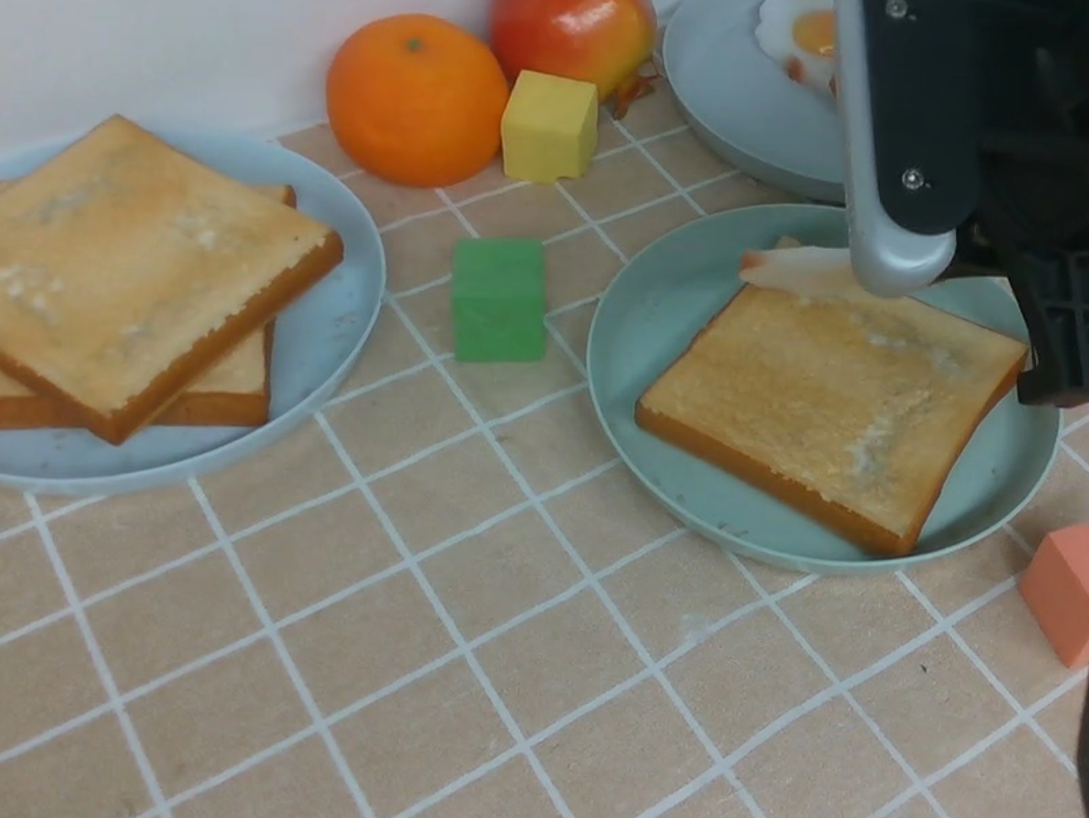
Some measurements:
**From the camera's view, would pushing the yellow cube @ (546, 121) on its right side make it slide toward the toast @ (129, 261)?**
yes

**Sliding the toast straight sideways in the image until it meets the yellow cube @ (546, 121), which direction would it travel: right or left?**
right

